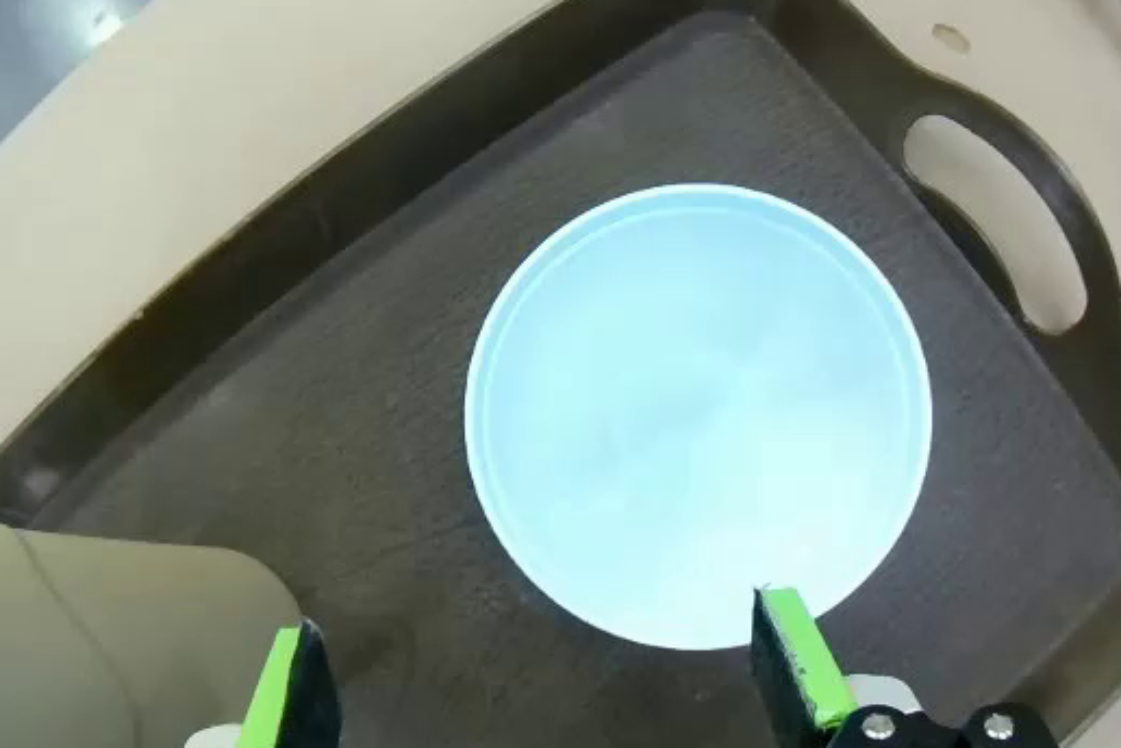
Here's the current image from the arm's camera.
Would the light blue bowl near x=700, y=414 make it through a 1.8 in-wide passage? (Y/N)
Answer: N
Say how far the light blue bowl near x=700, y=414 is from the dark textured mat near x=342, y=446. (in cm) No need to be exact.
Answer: 12 cm
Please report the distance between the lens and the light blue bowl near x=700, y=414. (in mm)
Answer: 187 mm
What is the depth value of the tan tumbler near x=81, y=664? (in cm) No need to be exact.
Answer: 12 cm
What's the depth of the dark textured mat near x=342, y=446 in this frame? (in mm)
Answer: 242 mm
